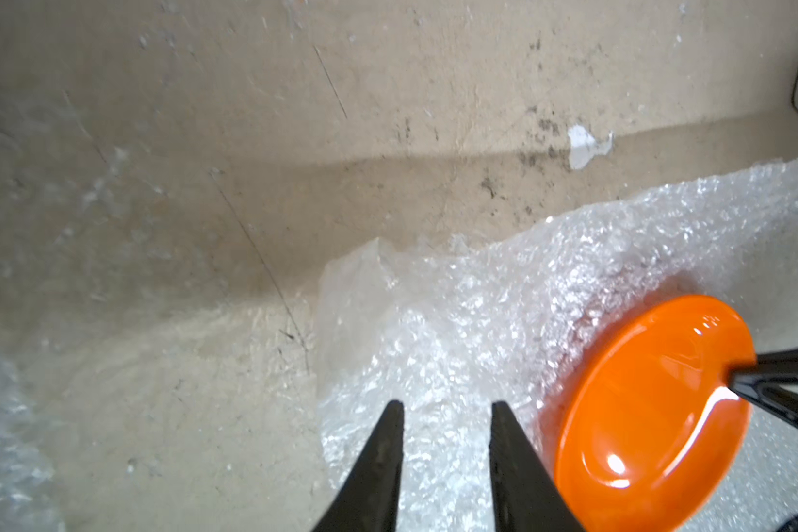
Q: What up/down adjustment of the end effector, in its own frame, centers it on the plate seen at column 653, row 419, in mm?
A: Down by 109 millimetres.
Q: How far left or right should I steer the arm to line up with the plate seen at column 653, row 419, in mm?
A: Right by 136 millimetres.
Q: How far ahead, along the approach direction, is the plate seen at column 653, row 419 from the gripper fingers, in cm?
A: Approx. 7.8 centimetres.
